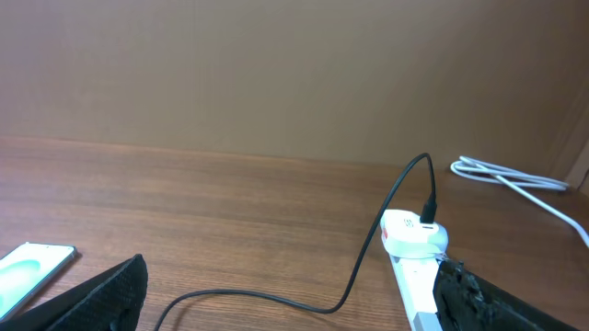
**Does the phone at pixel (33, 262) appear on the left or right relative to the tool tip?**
The phone at pixel (33, 262)? left.

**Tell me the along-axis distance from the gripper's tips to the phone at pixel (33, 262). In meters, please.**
About 0.177 m along the axis.

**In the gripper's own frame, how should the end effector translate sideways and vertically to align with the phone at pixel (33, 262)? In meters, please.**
Shift 0.285 m left and 0.162 m down.

